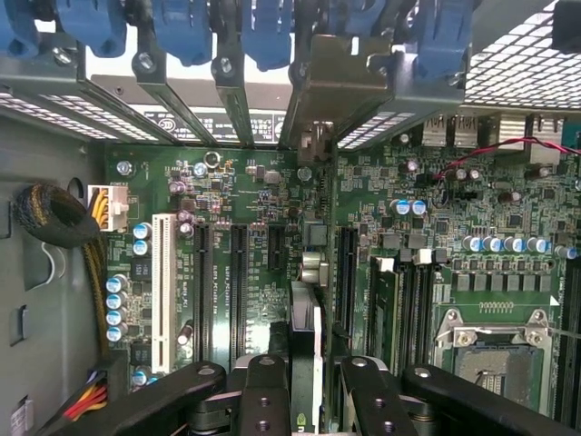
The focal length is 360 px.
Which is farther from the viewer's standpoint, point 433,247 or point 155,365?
point 433,247

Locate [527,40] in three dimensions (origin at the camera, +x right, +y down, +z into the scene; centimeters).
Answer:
(6.9, -5.3, 10.2)

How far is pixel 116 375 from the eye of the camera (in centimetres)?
18.6

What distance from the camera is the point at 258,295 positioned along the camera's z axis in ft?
0.673

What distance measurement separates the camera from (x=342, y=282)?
0.205 m

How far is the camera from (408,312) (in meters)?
0.210

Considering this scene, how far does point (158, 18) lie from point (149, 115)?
6.2cm

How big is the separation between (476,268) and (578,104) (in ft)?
0.322

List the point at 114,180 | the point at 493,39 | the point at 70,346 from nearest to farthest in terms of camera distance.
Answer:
the point at 493,39, the point at 70,346, the point at 114,180

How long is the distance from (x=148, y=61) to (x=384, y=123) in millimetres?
78

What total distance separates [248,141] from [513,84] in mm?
120

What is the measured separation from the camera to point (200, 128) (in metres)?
0.157

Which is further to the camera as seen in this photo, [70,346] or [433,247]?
[433,247]

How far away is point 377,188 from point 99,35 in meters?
0.159

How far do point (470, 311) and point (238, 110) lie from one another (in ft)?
0.598

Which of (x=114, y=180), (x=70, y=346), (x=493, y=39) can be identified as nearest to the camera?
(x=493, y=39)

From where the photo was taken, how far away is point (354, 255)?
203 millimetres

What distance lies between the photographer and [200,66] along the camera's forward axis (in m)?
0.092

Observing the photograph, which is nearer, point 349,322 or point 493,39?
point 493,39

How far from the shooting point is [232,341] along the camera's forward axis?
0.205 metres

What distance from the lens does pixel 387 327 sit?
18.6cm

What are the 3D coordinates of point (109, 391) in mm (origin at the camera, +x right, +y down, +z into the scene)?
(-92, 86, 181)

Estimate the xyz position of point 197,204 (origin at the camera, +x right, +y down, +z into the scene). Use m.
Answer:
(-0.052, -0.010, 0.200)
